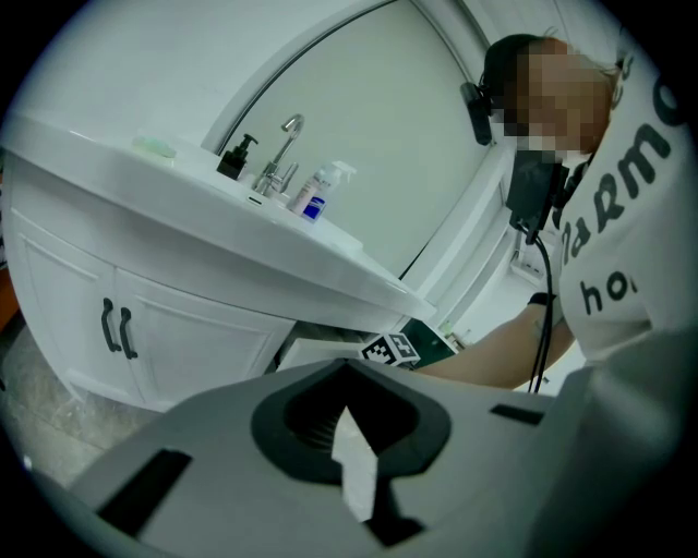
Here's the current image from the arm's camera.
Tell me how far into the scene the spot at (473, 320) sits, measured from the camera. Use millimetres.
2901 mm
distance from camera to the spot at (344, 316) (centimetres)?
32.5 cm
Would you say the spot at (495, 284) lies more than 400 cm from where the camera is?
no
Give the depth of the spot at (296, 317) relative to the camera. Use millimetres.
272 mm
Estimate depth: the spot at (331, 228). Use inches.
26.5 in
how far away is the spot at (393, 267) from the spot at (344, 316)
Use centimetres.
111.6 cm
